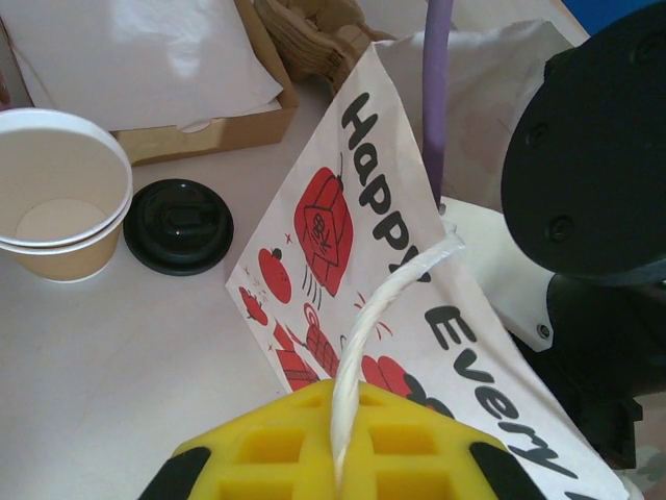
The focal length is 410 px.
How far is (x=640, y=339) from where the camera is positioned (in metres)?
0.14

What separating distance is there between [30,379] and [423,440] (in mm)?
300

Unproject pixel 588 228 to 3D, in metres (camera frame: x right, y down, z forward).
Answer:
(0.053, -0.004, 0.084)

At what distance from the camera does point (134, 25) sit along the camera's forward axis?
1.207ft

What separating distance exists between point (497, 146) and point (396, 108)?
4.88 inches

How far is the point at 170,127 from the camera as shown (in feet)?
1.07

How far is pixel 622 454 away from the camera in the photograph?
0.16 meters

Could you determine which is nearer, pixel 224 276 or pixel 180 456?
pixel 180 456

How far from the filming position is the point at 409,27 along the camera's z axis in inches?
24.63

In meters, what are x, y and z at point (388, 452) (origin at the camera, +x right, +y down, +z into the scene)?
(0.010, 0.037, 0.073)

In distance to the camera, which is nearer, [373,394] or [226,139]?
[373,394]

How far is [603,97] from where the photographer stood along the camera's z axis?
86mm

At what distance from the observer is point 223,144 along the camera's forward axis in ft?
1.27

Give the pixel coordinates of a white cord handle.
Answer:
[386,300]

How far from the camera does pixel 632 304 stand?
5.61 inches

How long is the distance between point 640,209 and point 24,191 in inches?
13.06

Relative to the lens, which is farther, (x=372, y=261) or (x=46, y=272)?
(x=46, y=272)

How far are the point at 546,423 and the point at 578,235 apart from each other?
0.207 ft
